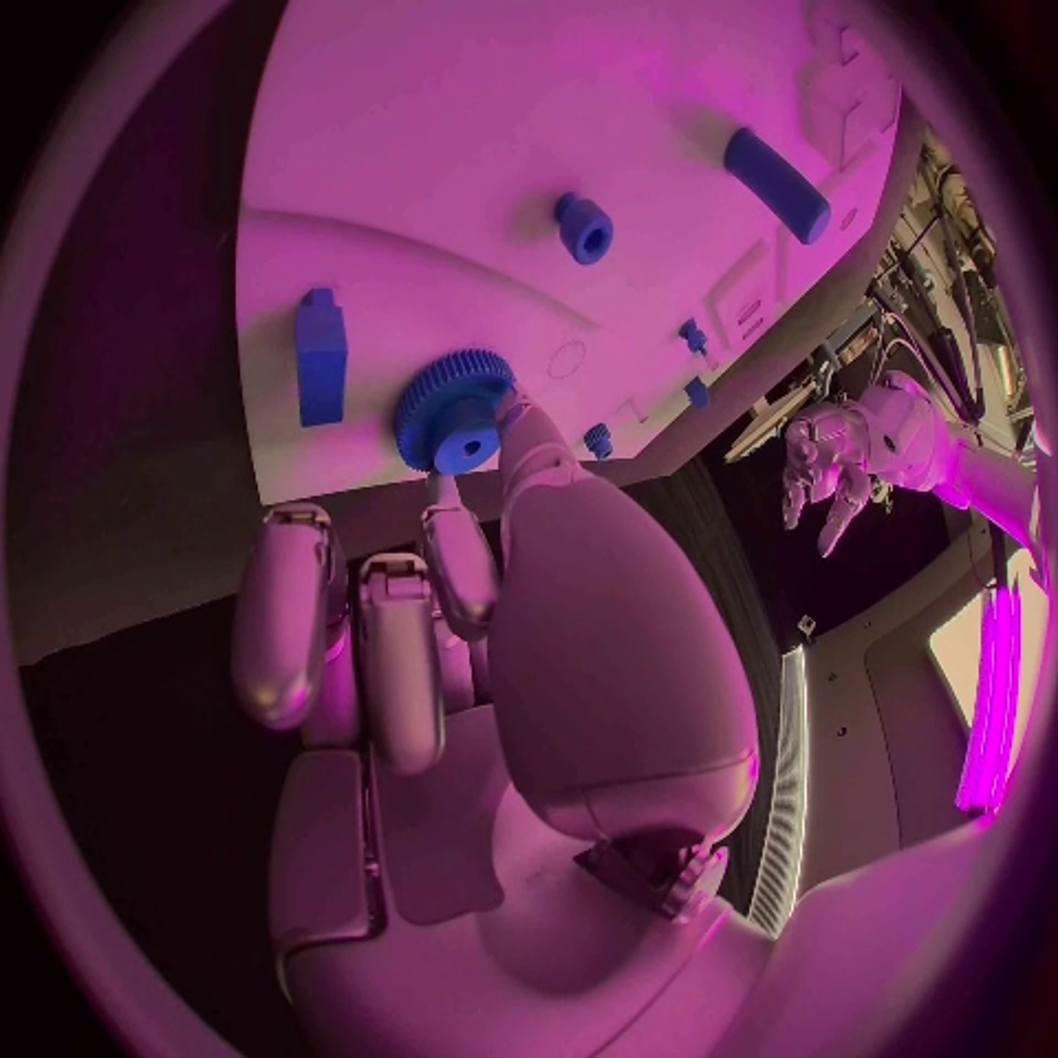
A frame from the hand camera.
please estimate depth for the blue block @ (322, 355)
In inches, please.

About 2.2in

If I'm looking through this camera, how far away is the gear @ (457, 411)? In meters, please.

About 0.117m

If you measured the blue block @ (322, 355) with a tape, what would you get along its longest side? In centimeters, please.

About 3.2cm

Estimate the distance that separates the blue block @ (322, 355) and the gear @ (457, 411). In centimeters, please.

About 6.4cm

